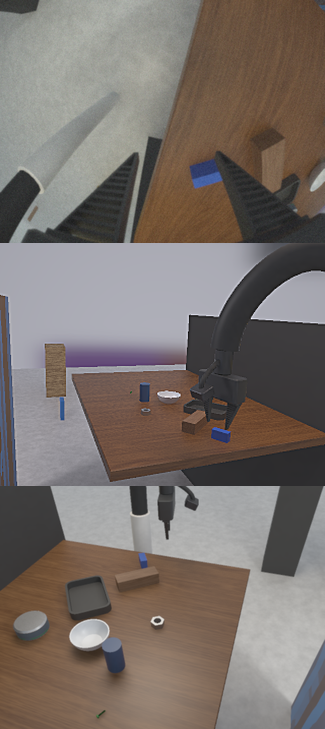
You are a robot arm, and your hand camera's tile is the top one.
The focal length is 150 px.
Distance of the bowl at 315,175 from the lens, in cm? 22.1 centimeters
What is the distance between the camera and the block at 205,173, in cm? 19.7 centimeters
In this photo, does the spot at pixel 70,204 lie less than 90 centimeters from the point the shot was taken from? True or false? false
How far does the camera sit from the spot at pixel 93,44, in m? 0.779 meters
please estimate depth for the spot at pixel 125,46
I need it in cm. 79.1 centimeters
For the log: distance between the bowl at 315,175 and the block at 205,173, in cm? 34.2 centimeters
